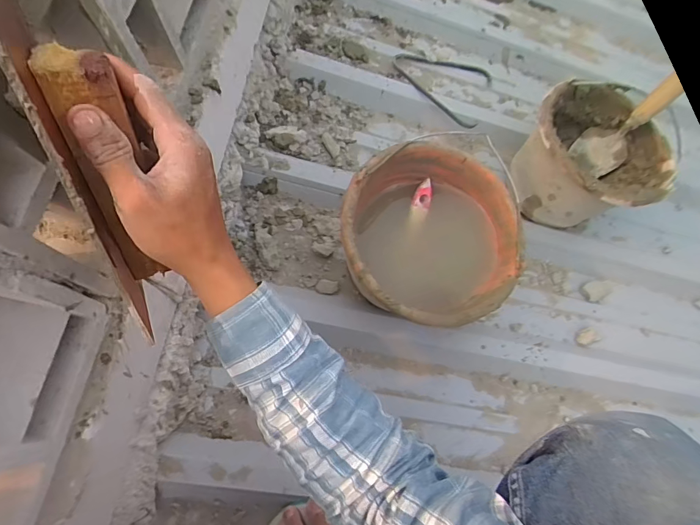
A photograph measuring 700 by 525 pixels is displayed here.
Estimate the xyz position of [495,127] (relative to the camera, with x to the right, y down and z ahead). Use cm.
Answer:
(27.7, -25.8, 76.8)

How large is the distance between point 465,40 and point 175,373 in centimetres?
79.5

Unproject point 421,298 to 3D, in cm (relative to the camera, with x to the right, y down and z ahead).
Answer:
(10.6, 5.4, 59.7)

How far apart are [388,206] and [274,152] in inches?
7.86

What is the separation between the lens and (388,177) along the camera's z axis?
552 mm

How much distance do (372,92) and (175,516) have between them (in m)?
0.701

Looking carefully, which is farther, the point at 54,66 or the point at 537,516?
the point at 537,516

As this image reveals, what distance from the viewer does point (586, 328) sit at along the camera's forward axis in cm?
71.2

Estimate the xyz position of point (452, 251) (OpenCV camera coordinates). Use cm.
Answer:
(14.6, -1.5, 57.5)

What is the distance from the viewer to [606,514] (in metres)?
0.243

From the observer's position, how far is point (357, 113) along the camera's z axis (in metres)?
0.724

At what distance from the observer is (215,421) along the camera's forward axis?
20.57 inches

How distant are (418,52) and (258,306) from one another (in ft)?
2.351

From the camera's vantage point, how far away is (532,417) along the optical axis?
2.125 ft

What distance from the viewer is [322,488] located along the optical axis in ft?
1.048

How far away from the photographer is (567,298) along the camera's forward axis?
0.722 meters

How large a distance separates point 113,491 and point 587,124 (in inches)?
34.45

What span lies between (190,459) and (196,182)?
0.378m

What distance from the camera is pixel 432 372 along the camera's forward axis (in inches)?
24.40

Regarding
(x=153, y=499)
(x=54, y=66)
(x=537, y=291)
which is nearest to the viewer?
(x=54, y=66)

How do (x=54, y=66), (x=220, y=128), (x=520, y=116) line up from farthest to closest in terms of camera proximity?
1. (x=520, y=116)
2. (x=220, y=128)
3. (x=54, y=66)

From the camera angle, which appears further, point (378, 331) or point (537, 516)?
point (378, 331)

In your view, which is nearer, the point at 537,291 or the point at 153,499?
the point at 153,499
